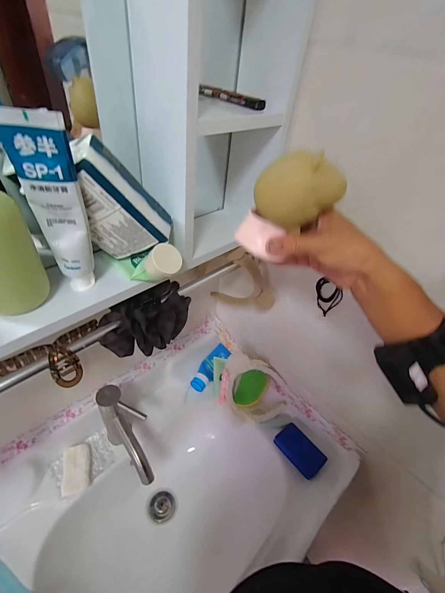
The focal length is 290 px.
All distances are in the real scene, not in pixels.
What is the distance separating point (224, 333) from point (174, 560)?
52.6cm

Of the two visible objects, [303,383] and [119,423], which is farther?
[303,383]

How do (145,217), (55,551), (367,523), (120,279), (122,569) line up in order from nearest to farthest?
(145,217) < (120,279) < (55,551) < (122,569) < (367,523)

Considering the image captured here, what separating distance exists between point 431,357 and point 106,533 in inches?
27.56

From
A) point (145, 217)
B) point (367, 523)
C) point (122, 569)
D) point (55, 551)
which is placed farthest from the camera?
point (367, 523)

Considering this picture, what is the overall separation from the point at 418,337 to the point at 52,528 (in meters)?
0.69

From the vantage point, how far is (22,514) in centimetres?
52.3

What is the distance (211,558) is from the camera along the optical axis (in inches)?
25.27

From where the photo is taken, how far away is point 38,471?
1.833 feet

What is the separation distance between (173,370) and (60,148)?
1.871 feet

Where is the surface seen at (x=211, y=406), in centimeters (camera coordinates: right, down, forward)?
(-2.7, 28.8, 74.8)

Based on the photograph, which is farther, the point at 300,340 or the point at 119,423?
the point at 300,340

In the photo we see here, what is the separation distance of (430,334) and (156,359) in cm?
57.1

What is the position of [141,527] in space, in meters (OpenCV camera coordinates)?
(-0.182, 0.517, 0.641)

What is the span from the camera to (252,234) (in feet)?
1.07

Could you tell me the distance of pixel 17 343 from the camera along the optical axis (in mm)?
314

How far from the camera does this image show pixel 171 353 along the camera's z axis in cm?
72.5

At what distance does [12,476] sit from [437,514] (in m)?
0.82

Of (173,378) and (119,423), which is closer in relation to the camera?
(119,423)

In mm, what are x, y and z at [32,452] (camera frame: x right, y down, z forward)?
(-364, 298, 547)

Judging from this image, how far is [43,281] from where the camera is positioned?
336mm

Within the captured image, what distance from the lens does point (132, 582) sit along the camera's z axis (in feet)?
1.92

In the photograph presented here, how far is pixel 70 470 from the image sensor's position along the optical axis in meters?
0.57
